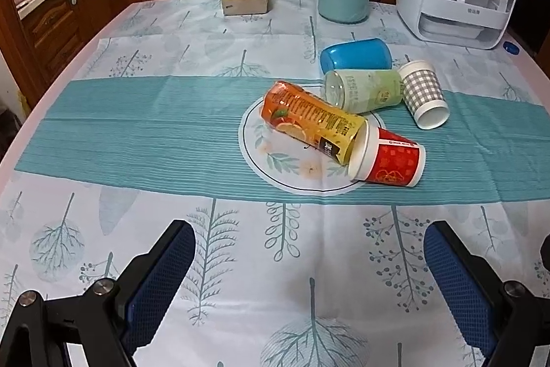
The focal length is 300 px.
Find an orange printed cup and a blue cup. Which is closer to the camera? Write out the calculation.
Orange printed cup: pixel (310, 120), depth ≈ 35.8 cm
Blue cup: pixel (357, 55), depth ≈ 46.0 cm
Comparison: 35.8 < 46.0
Closer to the camera: orange printed cup
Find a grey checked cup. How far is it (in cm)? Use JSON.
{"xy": [424, 101], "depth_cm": 40.1}
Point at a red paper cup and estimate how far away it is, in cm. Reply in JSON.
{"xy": [389, 162], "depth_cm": 32.5}
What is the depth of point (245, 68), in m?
0.510
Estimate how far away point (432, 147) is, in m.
0.412
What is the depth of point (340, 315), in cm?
25.9
